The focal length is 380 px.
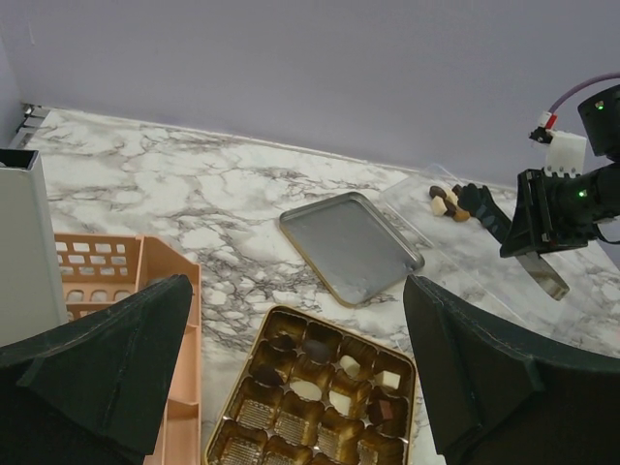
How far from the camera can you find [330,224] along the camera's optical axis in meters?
0.624

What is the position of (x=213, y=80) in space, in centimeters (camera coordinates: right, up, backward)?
(-16.9, 26.6, -64.2)

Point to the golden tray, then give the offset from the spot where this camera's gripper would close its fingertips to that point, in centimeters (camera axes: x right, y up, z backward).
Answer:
(258, 415), offset (-5.0, -16.3, -23.8)

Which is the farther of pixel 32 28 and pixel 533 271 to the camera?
pixel 32 28

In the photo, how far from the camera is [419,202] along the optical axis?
0.741 m

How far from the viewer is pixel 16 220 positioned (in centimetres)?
15.4

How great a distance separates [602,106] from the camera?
1.278 ft

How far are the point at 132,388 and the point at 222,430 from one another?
10.97 inches

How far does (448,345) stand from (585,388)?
51 mm

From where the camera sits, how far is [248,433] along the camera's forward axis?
1.168 ft

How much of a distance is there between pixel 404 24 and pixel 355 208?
1.008ft

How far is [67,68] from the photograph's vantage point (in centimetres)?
60.1

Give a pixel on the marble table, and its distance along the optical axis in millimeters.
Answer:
(144,184), 570 millimeters

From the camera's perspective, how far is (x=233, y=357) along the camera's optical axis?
0.432 metres

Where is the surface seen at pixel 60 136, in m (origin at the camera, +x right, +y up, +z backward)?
(-0.396, 0.159, -0.588)

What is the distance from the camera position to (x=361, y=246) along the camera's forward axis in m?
0.609

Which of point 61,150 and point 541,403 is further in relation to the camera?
point 61,150

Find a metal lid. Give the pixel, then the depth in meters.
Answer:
[352,247], 0.603 meters

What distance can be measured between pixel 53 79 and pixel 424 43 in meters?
0.614

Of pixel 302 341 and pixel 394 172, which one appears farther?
pixel 394 172
